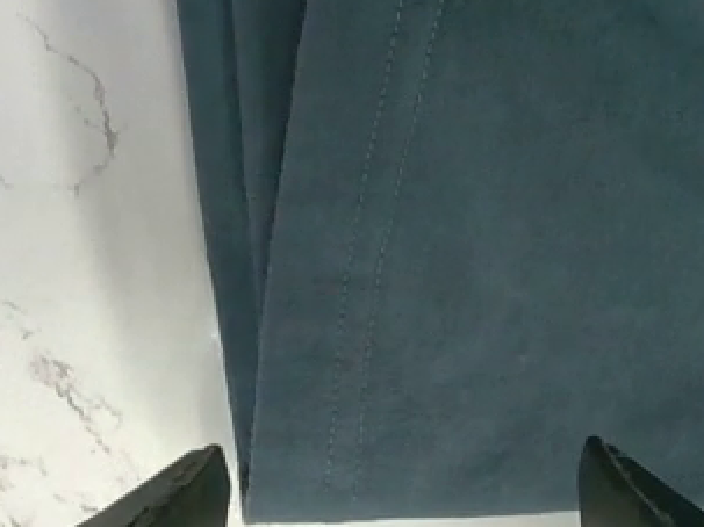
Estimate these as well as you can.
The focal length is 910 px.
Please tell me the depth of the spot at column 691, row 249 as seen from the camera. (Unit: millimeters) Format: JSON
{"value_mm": 179}
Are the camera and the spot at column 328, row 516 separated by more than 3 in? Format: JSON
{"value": true}
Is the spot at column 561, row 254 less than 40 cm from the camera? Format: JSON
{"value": true}
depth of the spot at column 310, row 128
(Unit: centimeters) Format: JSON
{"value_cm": 16.4}
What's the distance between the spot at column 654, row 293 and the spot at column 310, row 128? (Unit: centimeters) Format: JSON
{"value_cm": 7.7}
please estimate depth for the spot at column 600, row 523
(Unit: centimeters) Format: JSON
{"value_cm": 12.6}
